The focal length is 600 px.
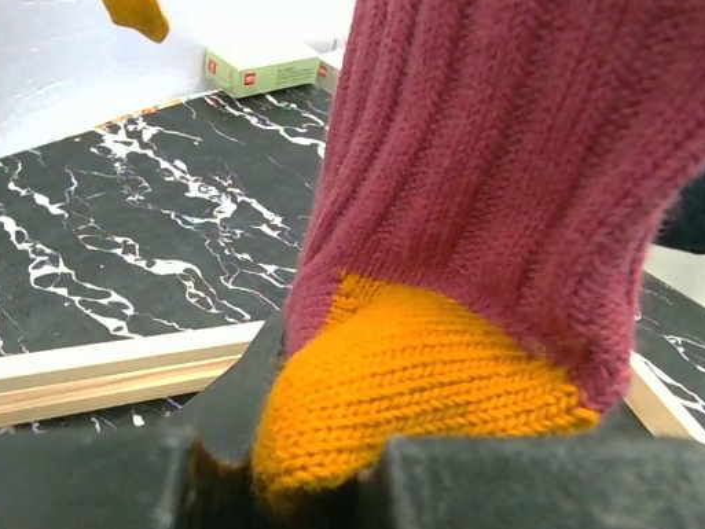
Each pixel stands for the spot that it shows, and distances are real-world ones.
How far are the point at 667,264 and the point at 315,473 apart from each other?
0.546 meters

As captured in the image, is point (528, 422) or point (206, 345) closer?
point (528, 422)

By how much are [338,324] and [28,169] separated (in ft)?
1.443

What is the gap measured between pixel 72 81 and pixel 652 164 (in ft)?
1.709

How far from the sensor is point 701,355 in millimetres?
472

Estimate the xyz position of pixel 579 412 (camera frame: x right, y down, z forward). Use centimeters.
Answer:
(3.0, 1.9, 8.0)

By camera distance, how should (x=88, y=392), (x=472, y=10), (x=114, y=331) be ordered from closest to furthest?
1. (x=472, y=10)
2. (x=88, y=392)
3. (x=114, y=331)

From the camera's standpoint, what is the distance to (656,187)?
0.223ft

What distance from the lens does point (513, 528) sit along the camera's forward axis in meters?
0.031

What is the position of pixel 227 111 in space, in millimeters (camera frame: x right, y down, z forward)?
(-124, -151, 579)

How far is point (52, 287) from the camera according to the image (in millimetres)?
363

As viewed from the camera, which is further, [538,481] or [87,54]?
[87,54]

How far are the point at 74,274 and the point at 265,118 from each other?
277 millimetres

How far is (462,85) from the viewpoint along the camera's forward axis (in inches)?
2.86

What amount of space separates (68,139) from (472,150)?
1.603 ft

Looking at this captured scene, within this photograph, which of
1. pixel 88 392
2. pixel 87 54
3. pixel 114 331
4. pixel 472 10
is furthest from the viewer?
pixel 87 54

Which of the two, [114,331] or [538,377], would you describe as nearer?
[538,377]

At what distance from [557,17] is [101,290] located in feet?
1.183

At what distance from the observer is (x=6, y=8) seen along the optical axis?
0.413 meters

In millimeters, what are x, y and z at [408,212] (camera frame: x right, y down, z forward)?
(8, -7, 82)

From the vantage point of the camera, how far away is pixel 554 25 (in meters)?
0.066

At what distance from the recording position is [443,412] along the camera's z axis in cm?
7.4

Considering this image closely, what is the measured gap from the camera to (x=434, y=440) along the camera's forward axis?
0.112 feet
